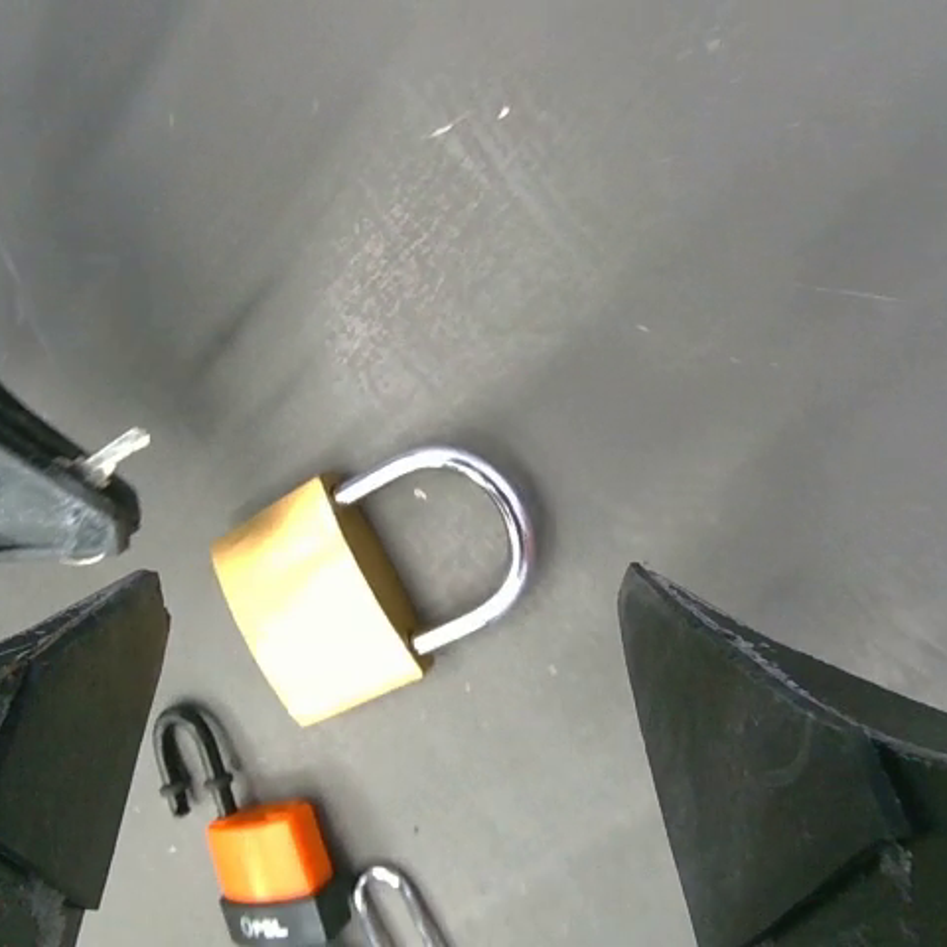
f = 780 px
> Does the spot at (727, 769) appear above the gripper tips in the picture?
No.
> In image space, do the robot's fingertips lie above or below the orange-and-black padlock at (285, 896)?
In the 2D image, the robot's fingertips are above the orange-and-black padlock at (285, 896).
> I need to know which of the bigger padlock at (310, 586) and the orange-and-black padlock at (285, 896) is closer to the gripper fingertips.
The bigger padlock is closer.
